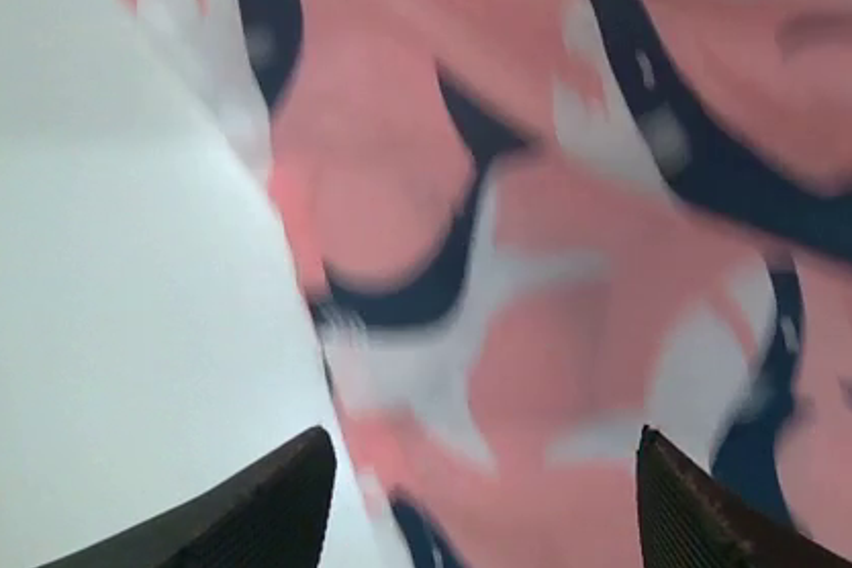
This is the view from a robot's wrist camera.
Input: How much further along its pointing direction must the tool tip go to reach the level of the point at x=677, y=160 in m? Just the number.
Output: 0.110
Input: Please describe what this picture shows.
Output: The picture shows a blurry close-up of a fabric-like material patterned in pink, dark navy and pale grey, beside a plain pale area, with two dark gripper fingers at the bottom edge.
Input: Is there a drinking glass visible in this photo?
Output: No, there is no drinking glass visible in the photo.
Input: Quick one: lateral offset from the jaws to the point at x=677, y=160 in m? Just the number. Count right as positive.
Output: +0.053
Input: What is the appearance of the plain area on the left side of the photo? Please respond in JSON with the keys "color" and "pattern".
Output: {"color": "pale greenish white", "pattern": "plain"}
